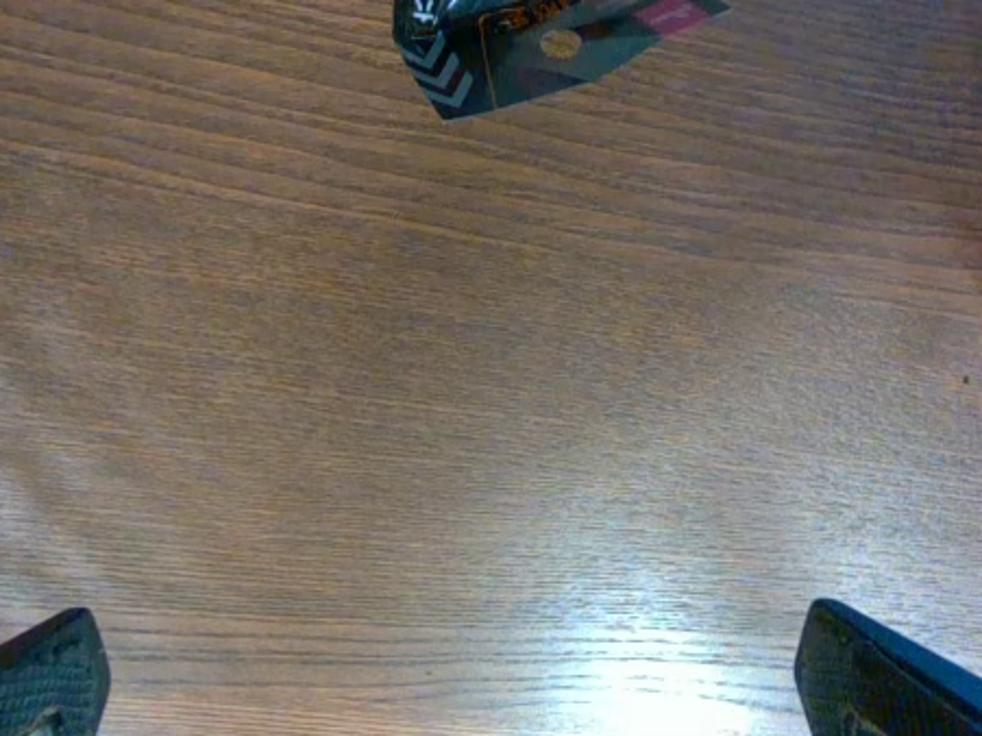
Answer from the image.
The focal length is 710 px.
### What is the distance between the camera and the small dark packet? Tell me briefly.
Close to 17.2 cm.

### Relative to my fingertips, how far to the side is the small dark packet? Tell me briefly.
Should be 1.0 cm to the right.

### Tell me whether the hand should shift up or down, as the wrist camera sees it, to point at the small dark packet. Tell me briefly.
In the picture, up.

